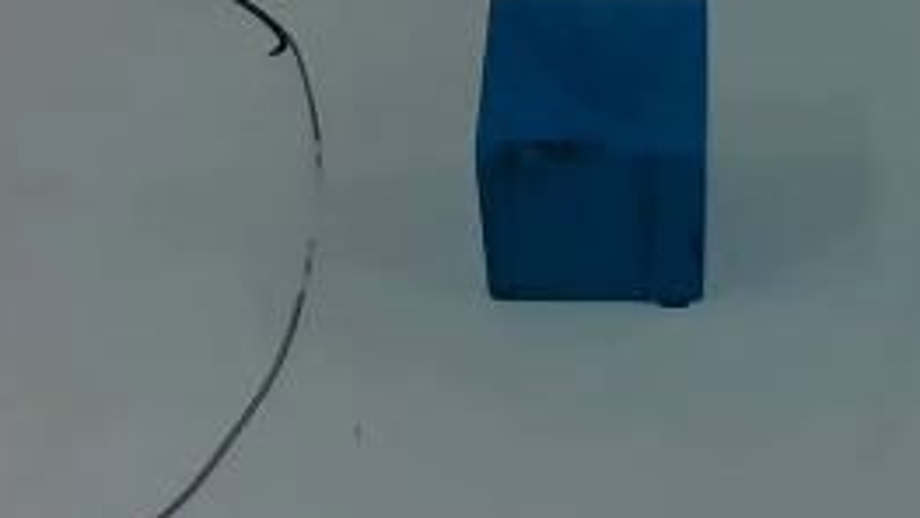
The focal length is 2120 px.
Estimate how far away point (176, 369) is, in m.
0.478
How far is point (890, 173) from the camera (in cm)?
50.9
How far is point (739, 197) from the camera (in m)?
0.505
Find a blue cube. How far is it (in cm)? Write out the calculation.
Position in the image: (592, 152)
Opposite edges: (477, 150), (704, 150)
Apparent span = 704 - 477 = 227 px
Physical span ≈ 4.8 cm
Distance from the camera = focal length * physical span / apparent span = 2120 * 4.8 / 227 = 44.8 cm
